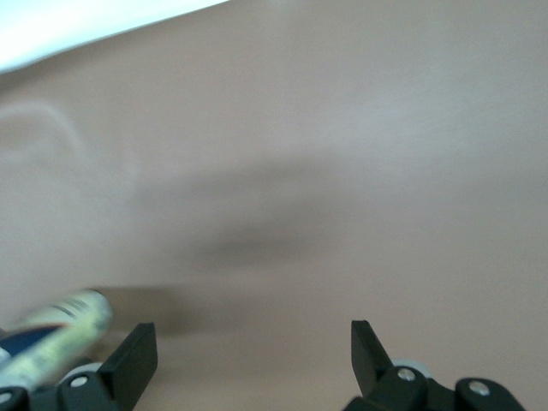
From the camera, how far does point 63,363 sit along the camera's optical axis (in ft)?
1.393

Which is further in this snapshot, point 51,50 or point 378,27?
point 51,50

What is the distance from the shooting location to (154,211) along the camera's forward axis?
0.477 metres

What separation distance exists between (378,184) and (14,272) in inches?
22.69

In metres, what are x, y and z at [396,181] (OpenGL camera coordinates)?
(0.152, 0.033, -0.420)

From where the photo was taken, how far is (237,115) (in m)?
0.436

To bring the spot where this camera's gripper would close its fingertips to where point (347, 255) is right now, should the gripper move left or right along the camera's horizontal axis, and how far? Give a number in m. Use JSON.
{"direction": "right", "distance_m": 0.106}

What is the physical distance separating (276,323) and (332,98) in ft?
1.043

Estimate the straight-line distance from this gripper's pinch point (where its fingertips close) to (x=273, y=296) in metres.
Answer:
0.314

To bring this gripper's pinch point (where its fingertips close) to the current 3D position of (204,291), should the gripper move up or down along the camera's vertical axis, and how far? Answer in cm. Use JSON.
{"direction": "down", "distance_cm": 6.4}

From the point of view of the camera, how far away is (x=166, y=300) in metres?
0.497

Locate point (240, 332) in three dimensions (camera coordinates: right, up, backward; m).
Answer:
(-0.053, -0.185, -0.487)

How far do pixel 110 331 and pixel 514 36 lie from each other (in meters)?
0.677

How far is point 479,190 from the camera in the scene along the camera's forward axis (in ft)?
1.335

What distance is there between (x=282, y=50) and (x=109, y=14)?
24.1cm

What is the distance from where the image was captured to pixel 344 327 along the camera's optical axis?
0.462m

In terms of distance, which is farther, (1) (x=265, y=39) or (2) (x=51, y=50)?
(2) (x=51, y=50)

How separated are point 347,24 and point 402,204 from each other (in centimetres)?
23.2

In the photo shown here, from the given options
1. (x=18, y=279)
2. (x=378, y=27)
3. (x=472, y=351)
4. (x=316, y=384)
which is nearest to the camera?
(x=378, y=27)

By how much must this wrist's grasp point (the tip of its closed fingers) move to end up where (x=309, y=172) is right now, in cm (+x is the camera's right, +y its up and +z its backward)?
(5.5, 10.5, -27.1)

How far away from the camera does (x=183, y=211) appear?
0.470 m

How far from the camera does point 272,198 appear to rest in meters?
0.448

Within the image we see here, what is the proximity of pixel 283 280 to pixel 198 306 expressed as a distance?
0.450 feet

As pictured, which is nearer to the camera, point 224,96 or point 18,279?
point 224,96

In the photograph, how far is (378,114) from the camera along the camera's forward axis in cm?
41.0

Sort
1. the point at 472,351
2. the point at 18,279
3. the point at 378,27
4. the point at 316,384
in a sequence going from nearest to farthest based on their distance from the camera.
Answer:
the point at 378,27 → the point at 472,351 → the point at 316,384 → the point at 18,279

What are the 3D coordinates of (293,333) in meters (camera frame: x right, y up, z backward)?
(0.025, -0.182, -0.475)
